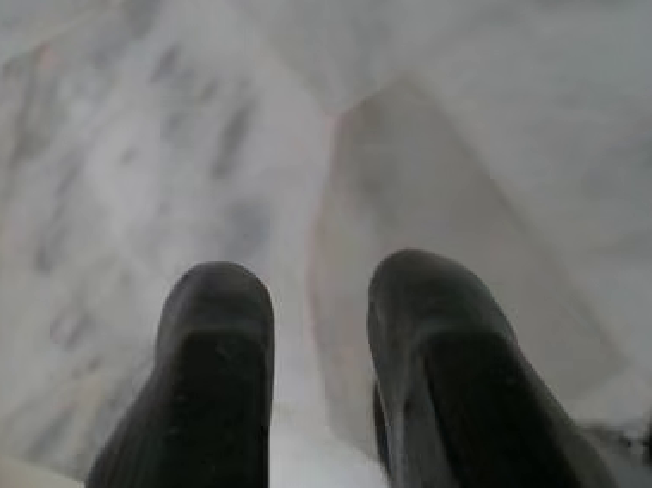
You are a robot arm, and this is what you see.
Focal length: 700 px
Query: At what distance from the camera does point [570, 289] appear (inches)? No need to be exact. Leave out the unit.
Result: 26
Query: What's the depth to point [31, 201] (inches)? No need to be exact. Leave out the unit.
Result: 26
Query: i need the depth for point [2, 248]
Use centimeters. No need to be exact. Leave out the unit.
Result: 67
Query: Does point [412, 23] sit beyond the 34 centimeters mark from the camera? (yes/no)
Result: yes
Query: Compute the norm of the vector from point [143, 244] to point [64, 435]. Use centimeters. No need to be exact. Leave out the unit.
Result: 20
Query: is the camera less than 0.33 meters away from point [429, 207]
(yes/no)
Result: no
